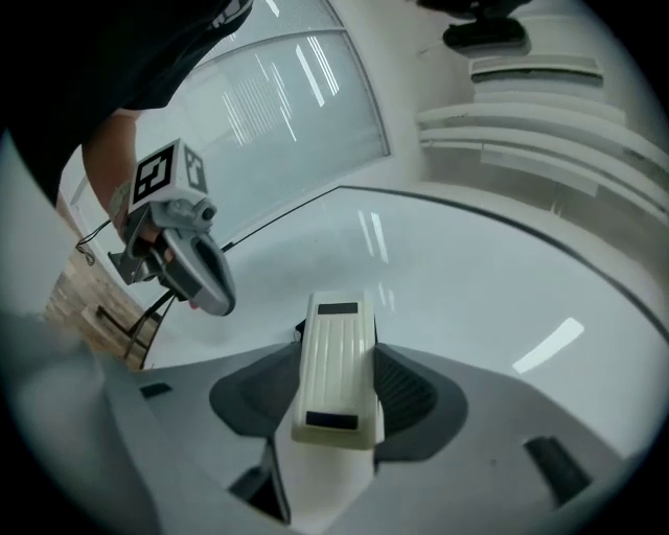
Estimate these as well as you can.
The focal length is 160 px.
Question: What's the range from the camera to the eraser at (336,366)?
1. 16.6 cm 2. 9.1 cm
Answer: 2

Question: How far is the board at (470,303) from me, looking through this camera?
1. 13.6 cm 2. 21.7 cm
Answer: 1

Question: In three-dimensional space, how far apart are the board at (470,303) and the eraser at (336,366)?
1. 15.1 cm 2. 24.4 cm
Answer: 1

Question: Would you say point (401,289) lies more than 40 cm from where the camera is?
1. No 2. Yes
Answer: 1

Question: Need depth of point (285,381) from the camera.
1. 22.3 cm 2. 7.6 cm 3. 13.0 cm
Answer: 2

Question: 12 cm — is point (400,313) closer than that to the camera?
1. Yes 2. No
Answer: 2

